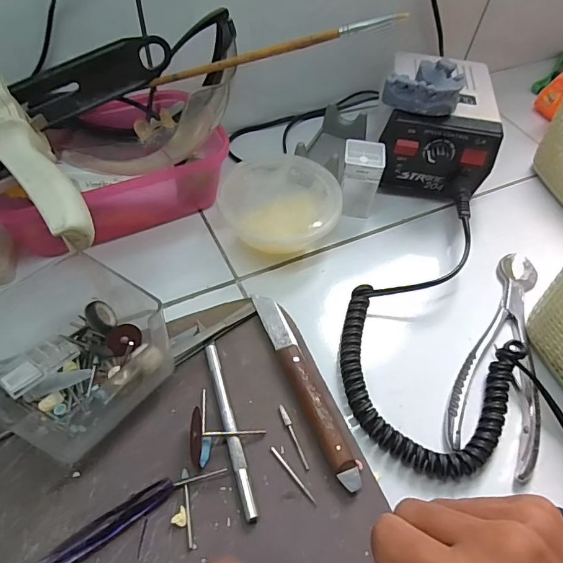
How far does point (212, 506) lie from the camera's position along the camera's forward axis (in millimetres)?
250

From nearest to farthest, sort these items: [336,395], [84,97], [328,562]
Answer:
[328,562]
[336,395]
[84,97]

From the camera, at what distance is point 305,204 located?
0.389m

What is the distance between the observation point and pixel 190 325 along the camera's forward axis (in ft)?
1.062

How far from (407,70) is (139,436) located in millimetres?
406

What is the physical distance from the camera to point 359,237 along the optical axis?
394 millimetres

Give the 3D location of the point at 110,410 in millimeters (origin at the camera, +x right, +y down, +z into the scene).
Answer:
(-105, 79, 261)

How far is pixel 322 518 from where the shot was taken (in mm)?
250

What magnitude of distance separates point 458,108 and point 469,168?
54 millimetres

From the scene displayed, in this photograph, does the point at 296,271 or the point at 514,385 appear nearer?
the point at 514,385

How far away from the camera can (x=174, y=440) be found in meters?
0.272

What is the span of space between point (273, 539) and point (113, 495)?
98 mm

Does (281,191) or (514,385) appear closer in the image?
(514,385)

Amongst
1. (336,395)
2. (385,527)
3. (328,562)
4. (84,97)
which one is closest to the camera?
(385,527)

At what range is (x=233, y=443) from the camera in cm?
26.7

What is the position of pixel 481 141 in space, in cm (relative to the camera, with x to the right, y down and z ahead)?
(17.5, -12.2, 37.0)

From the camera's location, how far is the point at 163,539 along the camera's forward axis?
23.8cm

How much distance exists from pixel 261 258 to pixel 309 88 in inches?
10.98

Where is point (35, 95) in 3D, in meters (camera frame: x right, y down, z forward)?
(-0.177, -0.134, 0.311)

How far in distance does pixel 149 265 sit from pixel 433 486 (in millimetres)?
266

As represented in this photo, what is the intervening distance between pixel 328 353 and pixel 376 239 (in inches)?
5.19

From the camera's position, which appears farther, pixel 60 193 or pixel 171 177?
pixel 171 177

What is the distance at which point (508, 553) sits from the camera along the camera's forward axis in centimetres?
16.1
